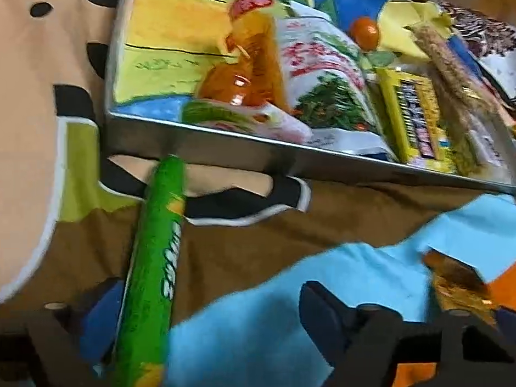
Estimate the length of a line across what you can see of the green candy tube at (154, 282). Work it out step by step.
Real size ≈ 1.9 cm
Endpoints: (125, 277), (174, 287)
Size in the image = √((174 - 125)² + (287 - 277)²) = 50 px
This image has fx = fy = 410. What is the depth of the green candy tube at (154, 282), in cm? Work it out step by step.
Distance from the camera = focal length · real size / size in the image = 410 · 1.9 / 50 = 15.6 cm
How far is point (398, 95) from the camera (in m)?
0.293
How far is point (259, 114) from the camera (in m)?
0.198
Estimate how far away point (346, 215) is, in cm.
22.6
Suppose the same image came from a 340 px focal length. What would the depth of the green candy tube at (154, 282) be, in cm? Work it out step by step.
Distance from the camera = focal length · real size / size in the image = 340 · 1.9 / 50 = 12.9 cm
